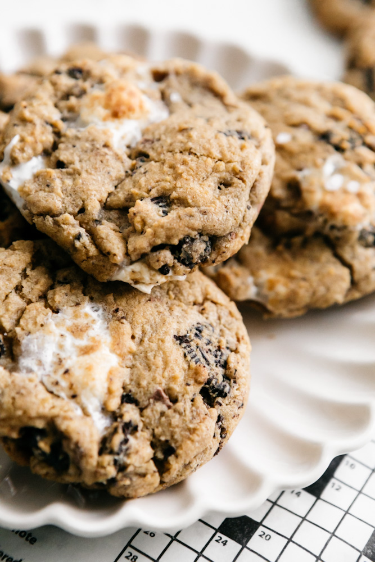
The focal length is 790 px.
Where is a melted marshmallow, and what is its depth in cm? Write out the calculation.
Pixel: (75, 356)
Edges: (55, 313), (102, 431)
Size in pixels = sqrt((102 - 55)^2 + (431 - 313)^2) = 127 px
Actual size ≈ 3.8 cm
Depth = focal length * actual size / size in pixels = 790 * 3.8 / 127 = 23.6 cm
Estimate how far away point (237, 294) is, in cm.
28.9
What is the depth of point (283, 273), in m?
0.292
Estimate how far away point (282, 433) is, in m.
0.271
